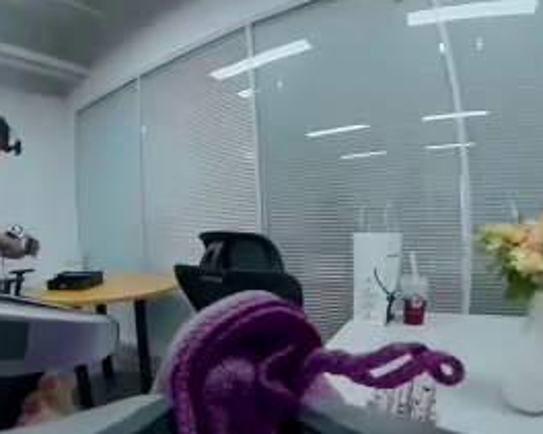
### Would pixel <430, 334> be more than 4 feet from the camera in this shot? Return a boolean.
False

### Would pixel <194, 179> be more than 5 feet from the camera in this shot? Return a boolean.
True

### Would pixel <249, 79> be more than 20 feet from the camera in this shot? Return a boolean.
False

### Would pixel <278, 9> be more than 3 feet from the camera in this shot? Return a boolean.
True

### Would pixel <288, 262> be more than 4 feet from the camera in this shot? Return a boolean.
True

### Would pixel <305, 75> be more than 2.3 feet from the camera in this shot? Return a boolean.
True

